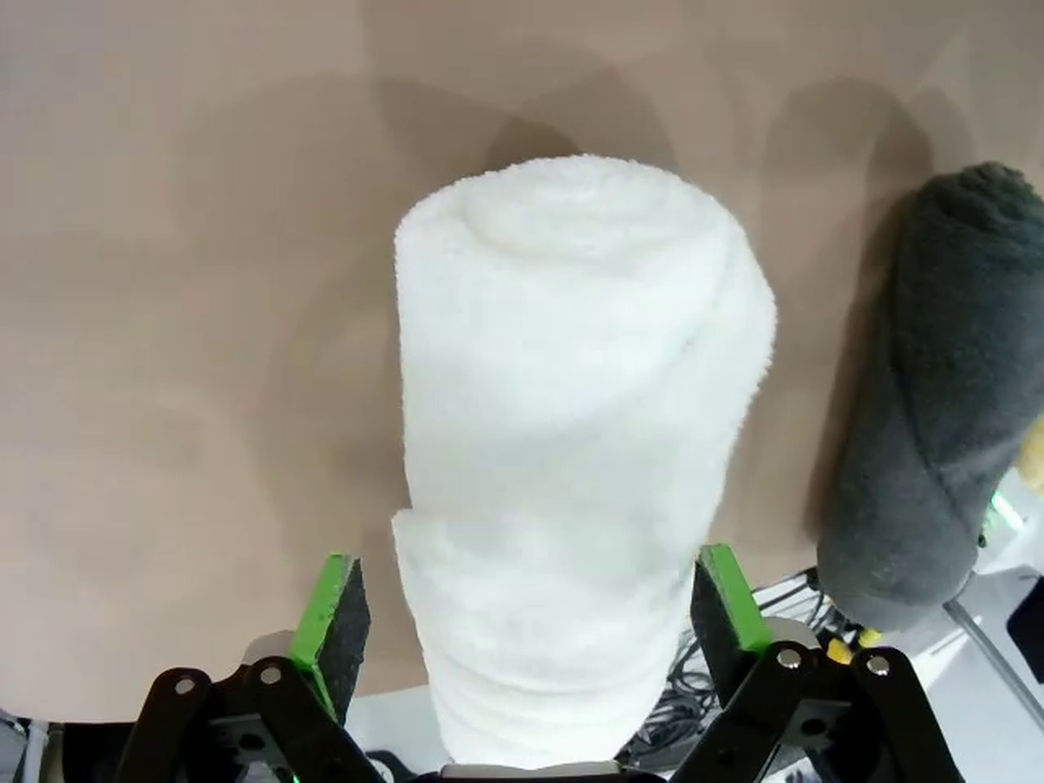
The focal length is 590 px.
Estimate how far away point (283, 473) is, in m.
0.180
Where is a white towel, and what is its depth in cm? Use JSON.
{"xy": [571, 424], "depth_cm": 10.6}
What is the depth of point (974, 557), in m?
0.206
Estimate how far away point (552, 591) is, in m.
0.127
